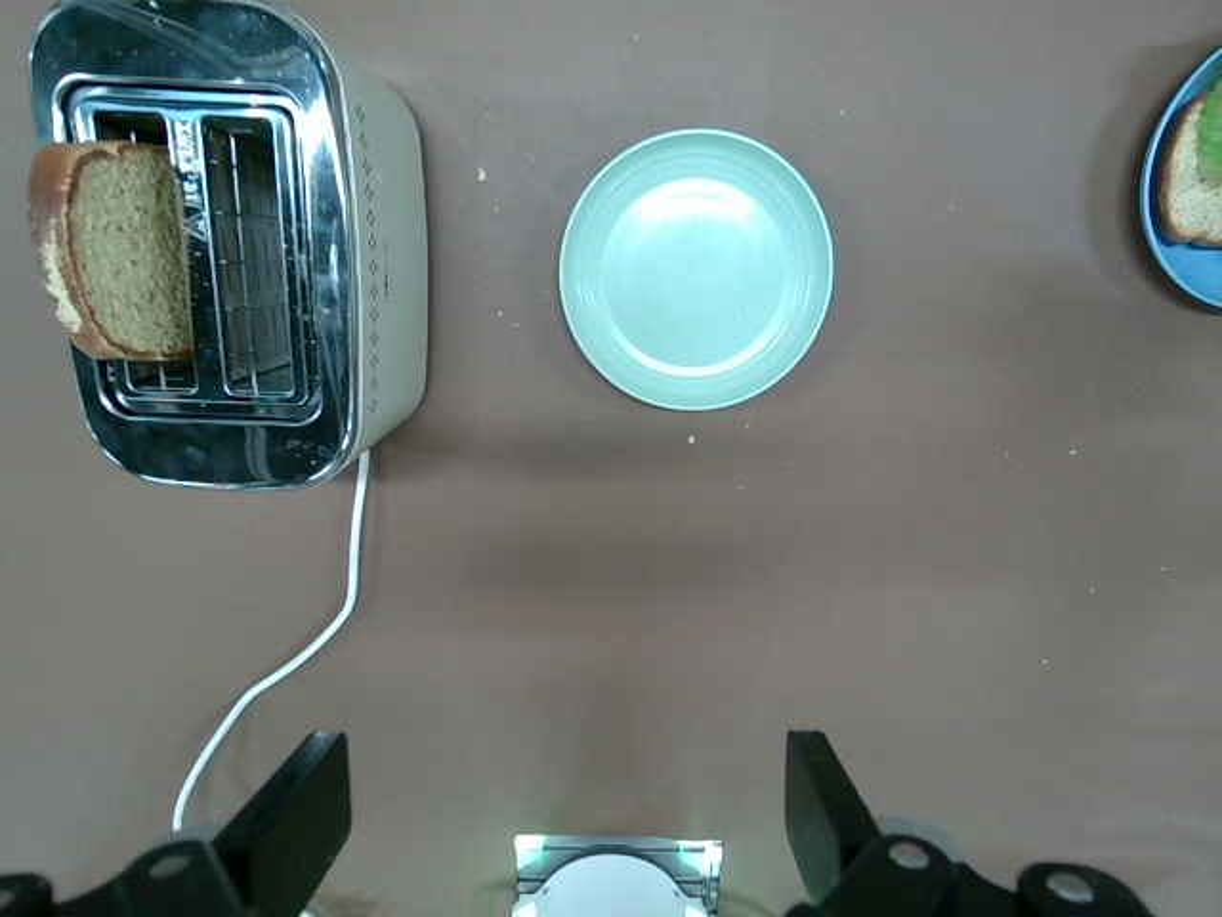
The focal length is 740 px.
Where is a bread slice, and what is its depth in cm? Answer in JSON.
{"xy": [104, 199], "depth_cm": 34.6}
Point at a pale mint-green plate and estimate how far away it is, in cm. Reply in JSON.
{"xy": [697, 239], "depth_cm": 54.6}
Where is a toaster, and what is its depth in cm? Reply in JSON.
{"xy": [294, 151], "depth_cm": 36.5}
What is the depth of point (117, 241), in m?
0.356
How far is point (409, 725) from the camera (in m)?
0.663
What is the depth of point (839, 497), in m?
0.611
